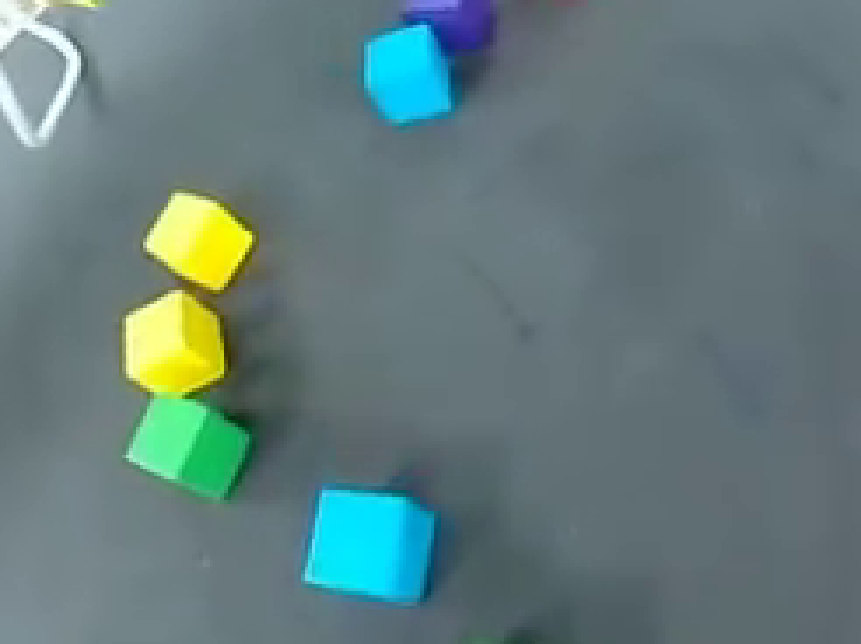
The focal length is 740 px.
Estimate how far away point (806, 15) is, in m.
0.251
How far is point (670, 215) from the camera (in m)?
0.250
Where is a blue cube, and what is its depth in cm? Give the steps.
Pixel: (365, 544)
Endpoints: (362, 597), (380, 494)
Size in the image = √((380 - 362)² + (597 - 494)²) = 105 px
Actual size ≈ 3.2 cm
Distance from the camera = focal length × actual size / size in the image = 740 × 3.2 / 105 = 22.6 cm
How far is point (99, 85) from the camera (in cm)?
43.6
